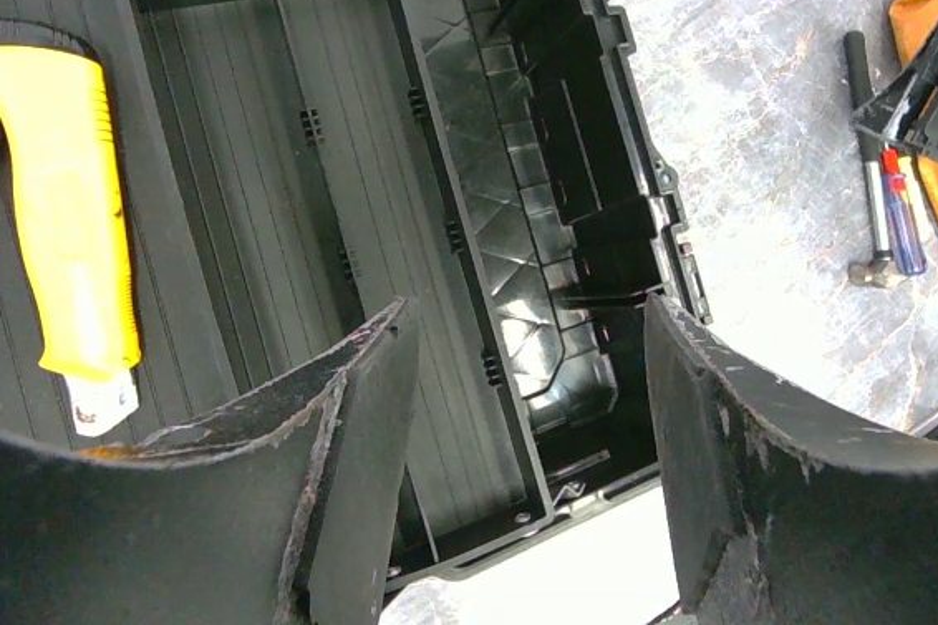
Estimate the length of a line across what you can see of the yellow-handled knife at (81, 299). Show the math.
Actual size: about 13.4 cm
Opposite edges: (46, 49), (100, 435)
Apparent size = sqrt((100 - 46)^2 + (435 - 49)^2) = 390 px
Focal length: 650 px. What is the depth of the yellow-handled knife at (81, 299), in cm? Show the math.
Distance from the camera = focal length * actual size / apparent size = 650 * 13.4 / 390 = 22.3 cm
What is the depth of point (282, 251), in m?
0.299
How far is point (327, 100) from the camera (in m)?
0.316
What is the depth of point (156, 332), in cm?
23.7
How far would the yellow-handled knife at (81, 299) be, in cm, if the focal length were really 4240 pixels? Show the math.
Distance from the camera = focal length * actual size / apparent size = 4240 * 13.4 / 390 = 145.7 cm
